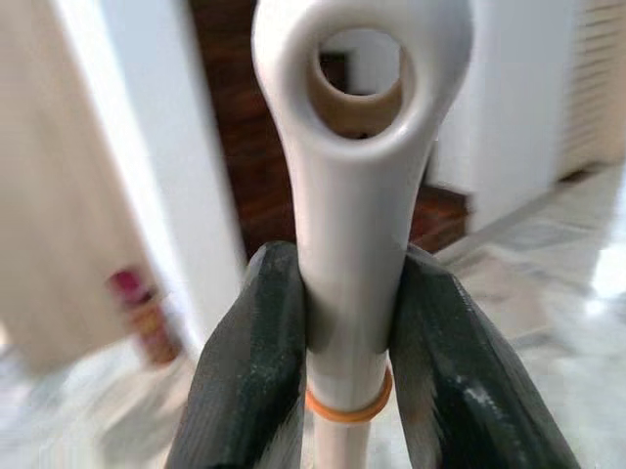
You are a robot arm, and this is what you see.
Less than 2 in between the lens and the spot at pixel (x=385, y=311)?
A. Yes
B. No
B
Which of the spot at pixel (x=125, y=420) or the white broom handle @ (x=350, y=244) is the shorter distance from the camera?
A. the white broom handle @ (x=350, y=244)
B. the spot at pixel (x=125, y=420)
A
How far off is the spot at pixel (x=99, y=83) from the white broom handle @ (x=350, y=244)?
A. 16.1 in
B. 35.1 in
B
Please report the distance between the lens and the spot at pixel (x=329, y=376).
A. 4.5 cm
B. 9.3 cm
B
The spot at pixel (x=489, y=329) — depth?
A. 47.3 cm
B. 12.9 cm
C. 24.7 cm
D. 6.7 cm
D
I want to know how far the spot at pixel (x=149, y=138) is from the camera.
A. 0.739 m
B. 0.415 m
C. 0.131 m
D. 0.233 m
A
